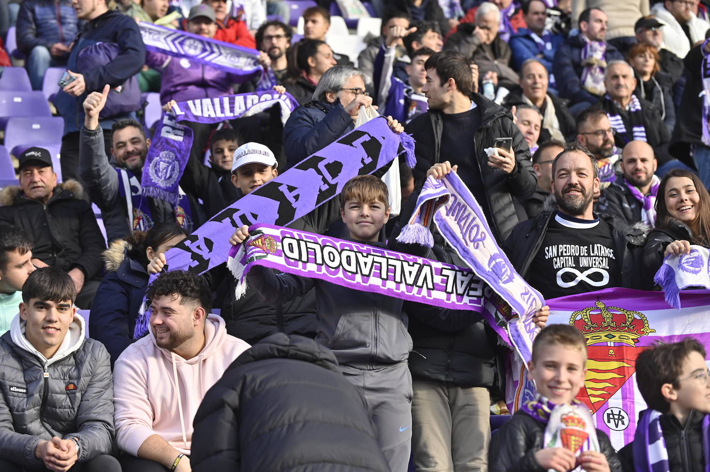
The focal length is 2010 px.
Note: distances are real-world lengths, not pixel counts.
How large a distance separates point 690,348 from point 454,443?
236cm

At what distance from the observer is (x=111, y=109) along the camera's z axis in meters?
16.7

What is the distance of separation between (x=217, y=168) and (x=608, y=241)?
4435mm

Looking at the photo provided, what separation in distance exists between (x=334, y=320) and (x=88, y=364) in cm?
127

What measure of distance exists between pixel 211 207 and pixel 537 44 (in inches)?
409

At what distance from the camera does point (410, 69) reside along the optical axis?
17562mm

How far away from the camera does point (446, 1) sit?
26625 mm

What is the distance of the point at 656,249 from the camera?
36.6 feet

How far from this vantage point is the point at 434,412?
1054cm

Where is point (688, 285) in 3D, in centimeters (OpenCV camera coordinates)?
(175, 26, 1052)

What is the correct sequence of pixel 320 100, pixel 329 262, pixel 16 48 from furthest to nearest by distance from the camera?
1. pixel 16 48
2. pixel 320 100
3. pixel 329 262

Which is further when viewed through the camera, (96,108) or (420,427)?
(96,108)

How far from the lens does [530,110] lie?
1672 cm

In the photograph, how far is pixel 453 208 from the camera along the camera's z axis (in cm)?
1100

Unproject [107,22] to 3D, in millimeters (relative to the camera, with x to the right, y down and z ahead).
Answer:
(-2056, -1773, 16687)

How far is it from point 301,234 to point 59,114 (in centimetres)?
1127

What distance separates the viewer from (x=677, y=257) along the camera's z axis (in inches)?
422

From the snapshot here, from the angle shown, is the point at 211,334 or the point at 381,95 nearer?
the point at 211,334

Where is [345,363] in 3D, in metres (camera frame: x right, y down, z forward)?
(-0.05, 0.64, 10.05)

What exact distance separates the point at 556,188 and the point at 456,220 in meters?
0.90

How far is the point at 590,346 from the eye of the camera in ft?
35.8

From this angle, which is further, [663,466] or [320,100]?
[320,100]

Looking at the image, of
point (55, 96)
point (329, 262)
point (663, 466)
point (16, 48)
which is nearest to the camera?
point (663, 466)
